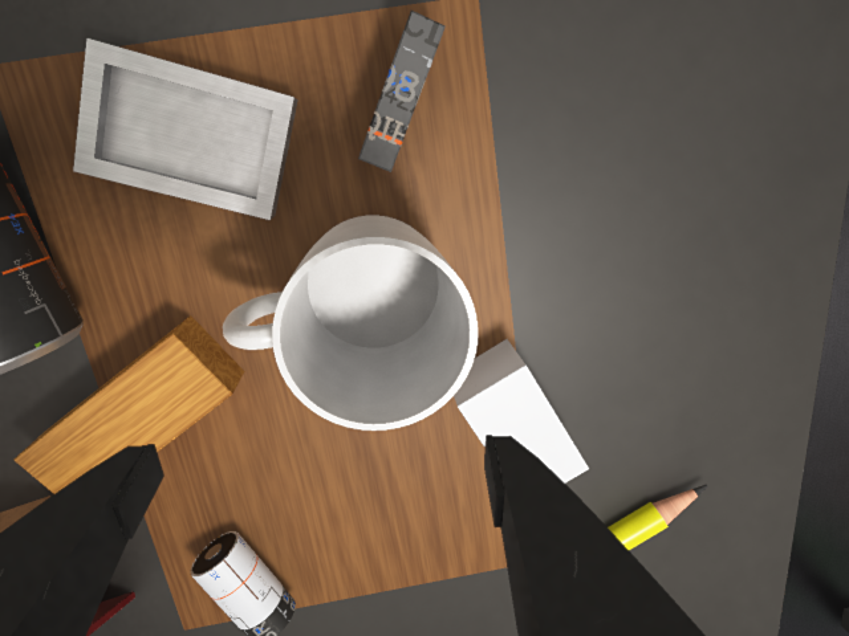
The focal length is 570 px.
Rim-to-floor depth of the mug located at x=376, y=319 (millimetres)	87 mm
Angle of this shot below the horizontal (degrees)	72 degrees
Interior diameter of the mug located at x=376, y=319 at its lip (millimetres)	76 mm
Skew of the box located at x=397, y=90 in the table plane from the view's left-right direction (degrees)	68 degrees
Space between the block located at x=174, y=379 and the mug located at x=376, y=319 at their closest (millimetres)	33 mm
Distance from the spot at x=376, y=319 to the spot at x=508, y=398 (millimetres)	84 mm
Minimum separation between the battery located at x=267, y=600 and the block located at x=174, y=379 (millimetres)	70 mm
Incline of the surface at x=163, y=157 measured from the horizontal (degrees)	0 degrees
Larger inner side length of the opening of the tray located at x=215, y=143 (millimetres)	76 mm
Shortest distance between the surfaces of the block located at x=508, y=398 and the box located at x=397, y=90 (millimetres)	118 mm
